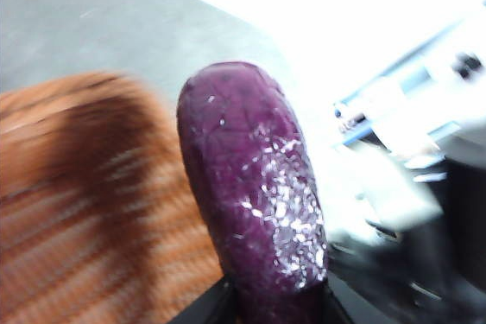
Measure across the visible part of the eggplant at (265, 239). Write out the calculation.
Real span: about 3.3 cm
Opposite edges: (217, 253), (324, 223)
Apparent span = sqrt((324 - 217)^2 + (253 - 223)^2) = 111 px
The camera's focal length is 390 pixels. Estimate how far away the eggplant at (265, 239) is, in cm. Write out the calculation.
Depth = focal length * real span / apparent span = 390 * 3.3 / 111 = 11.6 cm
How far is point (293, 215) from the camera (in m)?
0.114
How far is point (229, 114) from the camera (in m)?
0.108
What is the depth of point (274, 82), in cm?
11.6
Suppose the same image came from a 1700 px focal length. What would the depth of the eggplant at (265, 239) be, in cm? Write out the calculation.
Depth = focal length * real span / apparent span = 1700 * 3.3 / 111 = 50.5 cm
